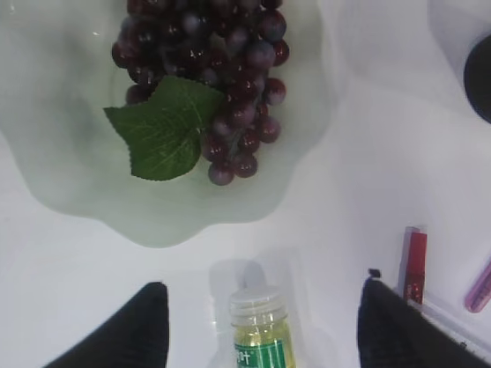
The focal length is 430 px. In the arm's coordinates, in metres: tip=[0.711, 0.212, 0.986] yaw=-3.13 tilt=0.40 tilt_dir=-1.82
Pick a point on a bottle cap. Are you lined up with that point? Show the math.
Bottle cap: at (257, 308)
Spot straight below the gripper: (229, 243)
Offset right in the image ≈ 0.019 m
Offset up in the image ≈ -0.042 m
Image right, in the arm's axes = (cos(yaw), sin(yaw)) = (cos(-3.13), sin(-3.13)) = (-1.000, -0.012)
Image up, in the arm's axes = (-sin(yaw), cos(yaw)) = (0.012, -1.000)
Move = offset right × image right + offset up × image up = 0.019 × (-1.000, -0.012) + (-0.042) × (0.012, -1.000) = (-0.020, 0.042) m
New position = tip + move = (0.711, 0.212) + (-0.020, 0.042) = (0.691, 0.254) m
Distance to move = √((-0.020)² + 0.042²) = 0.047 m
Lined up (within 0.02 m)? 0.047 ≥ 0.02, so no
